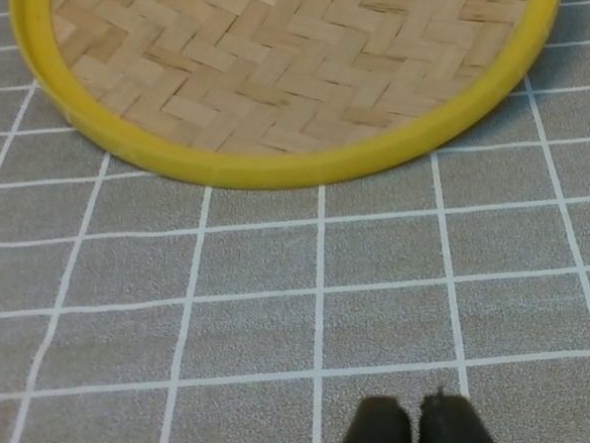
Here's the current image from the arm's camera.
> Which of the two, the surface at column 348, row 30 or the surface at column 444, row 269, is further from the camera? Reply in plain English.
When the surface at column 348, row 30 and the surface at column 444, row 269 are compared by camera distance, the farther is the surface at column 348, row 30.
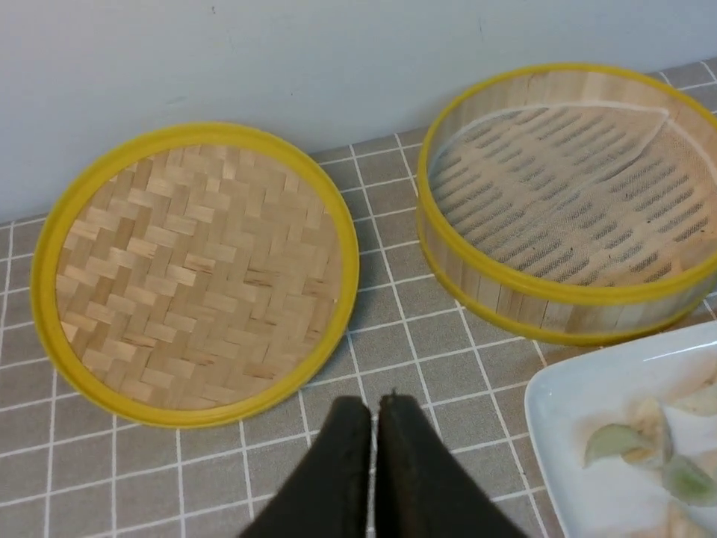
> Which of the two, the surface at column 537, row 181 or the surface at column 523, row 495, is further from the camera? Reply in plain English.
When the surface at column 537, row 181 and the surface at column 523, row 495 are compared by camera distance, the farther is the surface at column 537, row 181.
